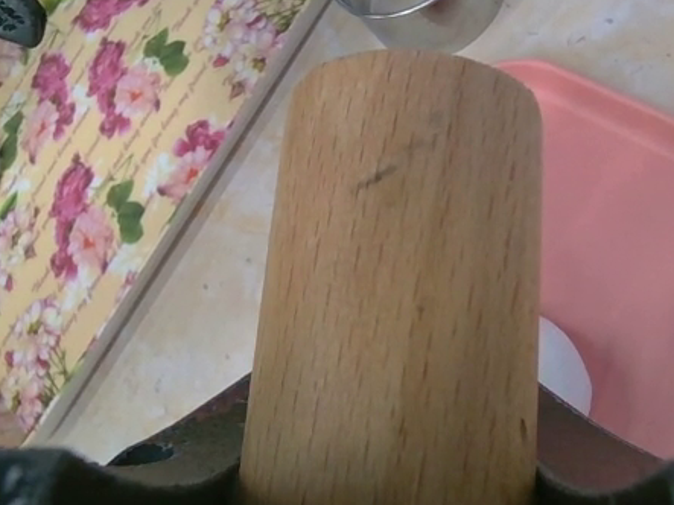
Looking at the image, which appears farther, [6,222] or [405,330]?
[6,222]

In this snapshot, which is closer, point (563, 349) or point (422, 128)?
point (422, 128)

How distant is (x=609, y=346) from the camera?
0.21m

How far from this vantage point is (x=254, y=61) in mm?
325

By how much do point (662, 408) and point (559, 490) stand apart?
163 millimetres

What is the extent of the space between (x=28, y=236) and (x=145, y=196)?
3.39 inches

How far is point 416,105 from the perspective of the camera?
0.07m

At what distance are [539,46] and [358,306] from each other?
0.21 m

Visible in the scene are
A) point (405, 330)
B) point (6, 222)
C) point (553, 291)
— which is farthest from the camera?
point (6, 222)

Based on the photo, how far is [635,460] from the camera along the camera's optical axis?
7.1 centimetres

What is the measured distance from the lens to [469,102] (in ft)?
0.25

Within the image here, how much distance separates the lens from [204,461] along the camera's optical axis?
0.07 m

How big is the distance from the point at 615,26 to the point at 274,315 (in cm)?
21.5

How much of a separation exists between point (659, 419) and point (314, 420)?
0.17m

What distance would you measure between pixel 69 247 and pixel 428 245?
32.6 centimetres

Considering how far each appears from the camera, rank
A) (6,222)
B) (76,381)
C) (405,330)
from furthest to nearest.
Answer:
(6,222), (76,381), (405,330)

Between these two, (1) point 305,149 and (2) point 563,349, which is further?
(2) point 563,349

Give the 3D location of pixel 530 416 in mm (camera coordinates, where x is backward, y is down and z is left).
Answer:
(-73, 19, -22)

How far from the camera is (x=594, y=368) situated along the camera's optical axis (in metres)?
0.21

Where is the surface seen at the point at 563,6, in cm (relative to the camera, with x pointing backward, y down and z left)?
(-24.8, -9.7, -9.0)

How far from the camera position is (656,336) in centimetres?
20.3

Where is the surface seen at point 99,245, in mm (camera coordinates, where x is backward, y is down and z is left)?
(-349, -4, 119)

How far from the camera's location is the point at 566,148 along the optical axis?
23.4cm
